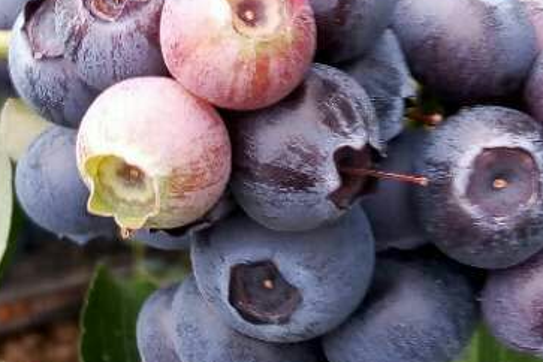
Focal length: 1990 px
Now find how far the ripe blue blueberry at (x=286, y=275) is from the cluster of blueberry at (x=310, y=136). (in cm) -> 1.4 centimetres.
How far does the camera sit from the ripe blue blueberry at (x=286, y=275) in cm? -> 17.4 centimetres.
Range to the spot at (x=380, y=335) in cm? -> 18.2 centimetres.
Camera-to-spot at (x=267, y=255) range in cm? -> 17.4 centimetres.
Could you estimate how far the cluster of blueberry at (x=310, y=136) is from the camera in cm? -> 16.7 centimetres.
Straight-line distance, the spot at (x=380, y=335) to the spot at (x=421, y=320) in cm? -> 0.4 centimetres.
